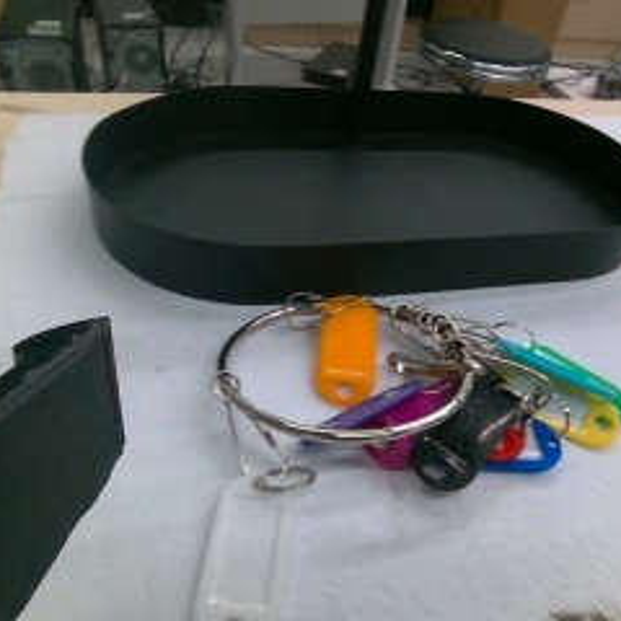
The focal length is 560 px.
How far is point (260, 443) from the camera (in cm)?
18.5
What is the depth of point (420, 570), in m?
0.160
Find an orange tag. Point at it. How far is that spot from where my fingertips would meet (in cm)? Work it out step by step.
Where the fingertips would meet: at (379, 347), depth ≈ 11.4 cm
Orange tag: at (348, 327), depth ≈ 21.9 cm
Ahead = object depth - fingertip depth = 21.9 - 11.4 = 10.5 cm
Right of the fingertips ≈ -0.3 cm
Down from the fingertips ≈ -0.1 cm
Distance = √(ahead² + right² + down²) = √(10.5² + (-0.3)² + (-0.1)²) = 10.5 cm
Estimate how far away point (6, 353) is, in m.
0.200
